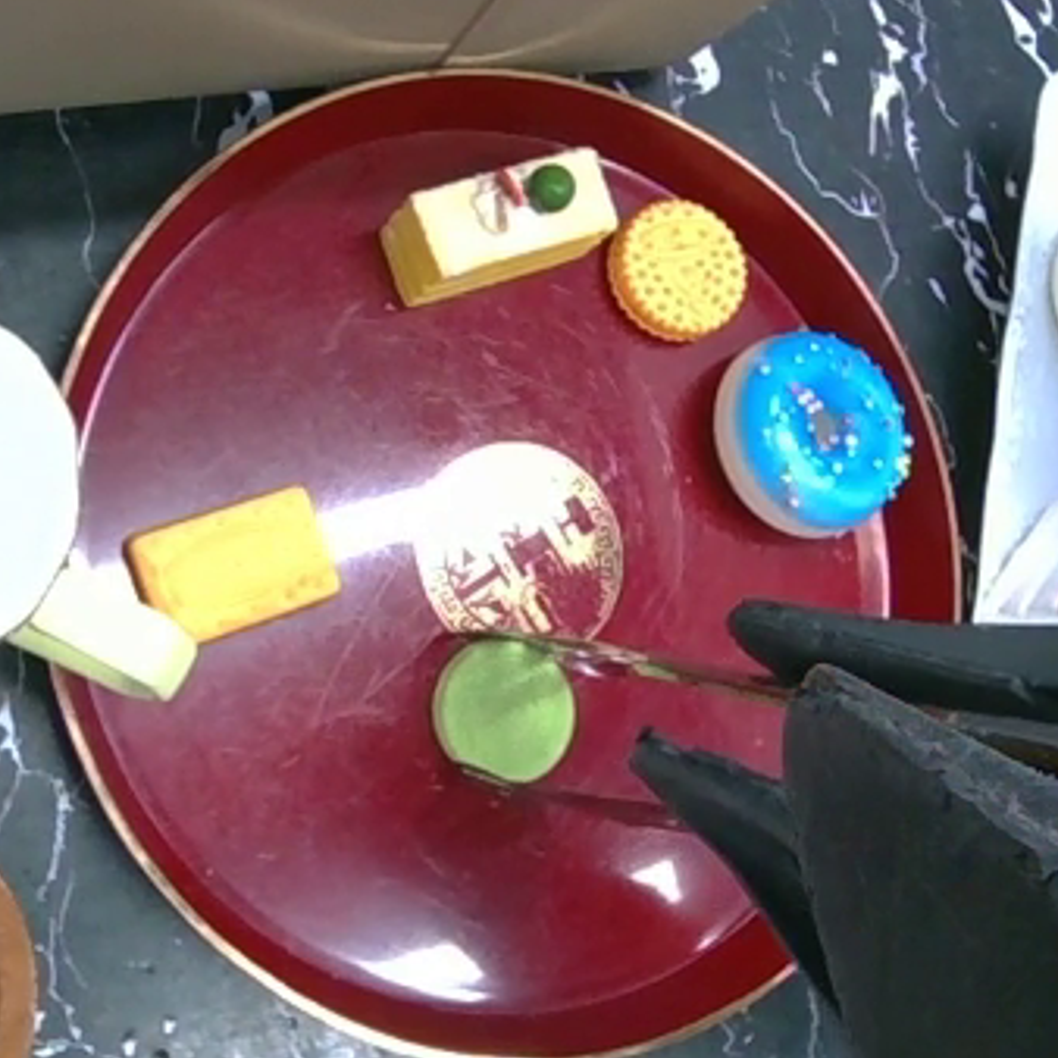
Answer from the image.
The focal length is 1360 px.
[request] If this photo were flipped left to right, which half would the blue doughnut appear in, left or right?
[reply] left
[request] Suppose the blue doughnut gets bumped leftward in the photo. Does that move it toward the centre?
[reply] yes
[request] Calling sorted(objects, key=lambda o: o.y) on pixel coordinates with y pointing down, which is first, the blue doughnut or the green disc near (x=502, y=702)?
[reply] the blue doughnut
[request] If a waterline drawn on the image rose steadily from its bottom edge, which of the blue doughnut or the green disc would it reach last?
[reply] the blue doughnut
